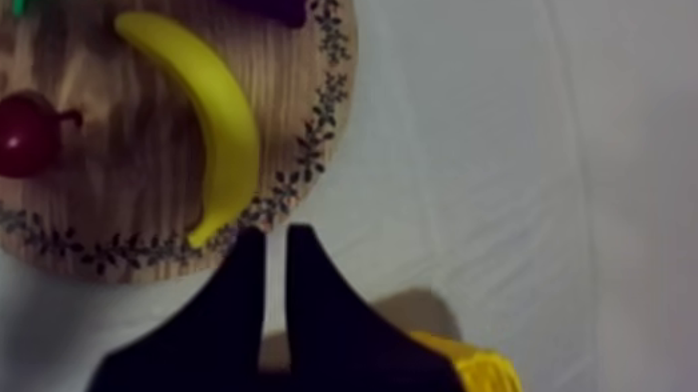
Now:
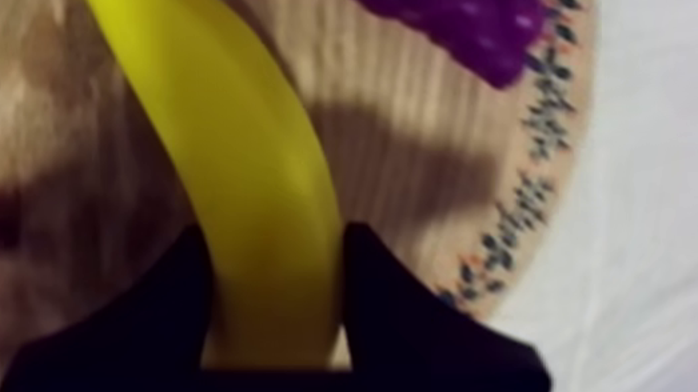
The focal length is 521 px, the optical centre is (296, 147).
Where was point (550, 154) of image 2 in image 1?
[339, 60]
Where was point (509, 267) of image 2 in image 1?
[334, 124]
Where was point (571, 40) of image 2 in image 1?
[336, 4]
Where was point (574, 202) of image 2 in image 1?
[373, 95]
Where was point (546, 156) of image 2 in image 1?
[338, 62]
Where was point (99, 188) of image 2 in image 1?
[122, 96]
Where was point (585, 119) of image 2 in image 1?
[354, 42]
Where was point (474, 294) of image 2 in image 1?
[317, 140]
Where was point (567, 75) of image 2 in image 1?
[338, 21]
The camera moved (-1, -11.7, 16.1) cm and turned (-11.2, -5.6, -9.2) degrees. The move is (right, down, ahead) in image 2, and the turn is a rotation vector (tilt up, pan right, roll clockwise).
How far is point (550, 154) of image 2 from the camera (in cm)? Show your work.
Same point in image 1: (339, 60)
Lens distortion: too large to triangulate
Depth by eye: about 16.1 cm
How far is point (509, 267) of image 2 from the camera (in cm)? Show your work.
Same point in image 1: (334, 124)
Lens distortion: too large to triangulate
Depth by eye: about 17.0 cm
